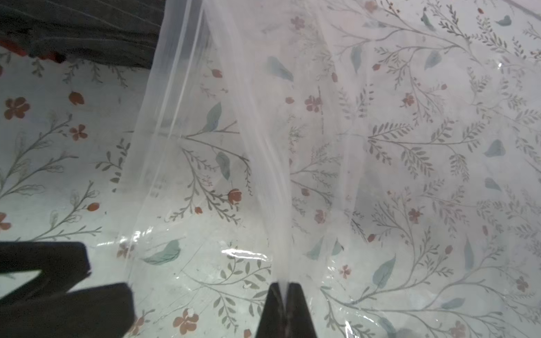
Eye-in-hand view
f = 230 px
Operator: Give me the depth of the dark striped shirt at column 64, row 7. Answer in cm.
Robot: Somewhere near 15.6 centimetres.
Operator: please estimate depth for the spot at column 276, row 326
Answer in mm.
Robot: The depth is 72 millimetres.
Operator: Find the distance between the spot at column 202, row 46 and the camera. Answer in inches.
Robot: The camera is 8.6 inches from the spot at column 202, row 46.
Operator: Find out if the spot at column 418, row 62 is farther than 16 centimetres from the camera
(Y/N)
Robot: Y
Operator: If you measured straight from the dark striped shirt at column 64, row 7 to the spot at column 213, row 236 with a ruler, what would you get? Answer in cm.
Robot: About 17.5 centimetres, straight-line.
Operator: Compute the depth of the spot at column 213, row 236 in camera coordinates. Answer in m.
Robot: 0.195 metres.
